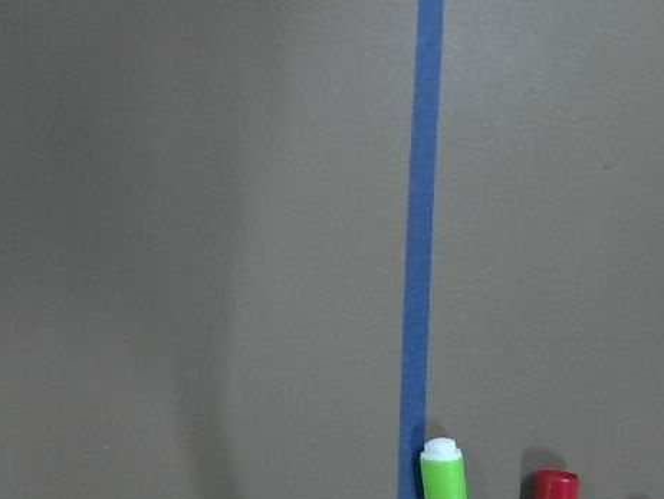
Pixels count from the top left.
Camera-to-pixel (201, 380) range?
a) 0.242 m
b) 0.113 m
a)
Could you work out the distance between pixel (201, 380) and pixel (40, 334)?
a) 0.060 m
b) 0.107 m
a)
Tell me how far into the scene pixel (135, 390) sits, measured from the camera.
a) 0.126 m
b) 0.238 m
b)
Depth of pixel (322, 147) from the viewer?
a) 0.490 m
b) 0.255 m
b)
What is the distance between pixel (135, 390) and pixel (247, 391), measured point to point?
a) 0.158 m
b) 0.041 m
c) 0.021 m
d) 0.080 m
b)
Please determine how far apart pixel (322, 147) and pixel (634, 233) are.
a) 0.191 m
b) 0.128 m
b)
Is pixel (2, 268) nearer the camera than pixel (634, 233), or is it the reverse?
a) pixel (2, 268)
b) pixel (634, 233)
a)
